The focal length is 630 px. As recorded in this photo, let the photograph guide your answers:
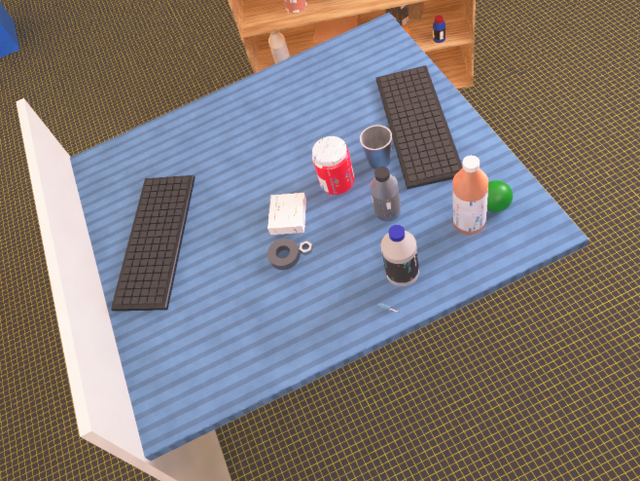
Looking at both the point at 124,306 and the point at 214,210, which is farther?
the point at 214,210

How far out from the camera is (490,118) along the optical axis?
2.317 metres

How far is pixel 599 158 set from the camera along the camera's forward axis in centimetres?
214.3

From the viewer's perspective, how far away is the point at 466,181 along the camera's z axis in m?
1.181

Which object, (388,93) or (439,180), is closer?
(439,180)

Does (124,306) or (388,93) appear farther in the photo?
(388,93)

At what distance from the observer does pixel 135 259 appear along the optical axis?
1416mm

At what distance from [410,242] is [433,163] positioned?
29.3 centimetres

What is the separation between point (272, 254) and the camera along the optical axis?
135.0 cm

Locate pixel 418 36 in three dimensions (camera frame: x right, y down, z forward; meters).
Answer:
(0.363, -0.750, 2.290)

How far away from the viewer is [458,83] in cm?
242.7

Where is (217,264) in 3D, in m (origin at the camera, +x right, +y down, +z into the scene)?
(-0.228, 0.053, 1.386)

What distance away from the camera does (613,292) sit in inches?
74.36

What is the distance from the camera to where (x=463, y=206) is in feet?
4.041

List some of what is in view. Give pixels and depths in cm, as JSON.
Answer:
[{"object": "bottle", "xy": [400, 256], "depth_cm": 118.3}, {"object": "box", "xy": [287, 213], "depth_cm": 139.0}, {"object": "keyboard", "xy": [418, 128], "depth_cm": 146.5}]

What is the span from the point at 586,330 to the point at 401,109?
881 mm

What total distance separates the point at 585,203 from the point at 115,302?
1.507 meters

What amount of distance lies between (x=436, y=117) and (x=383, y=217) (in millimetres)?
300
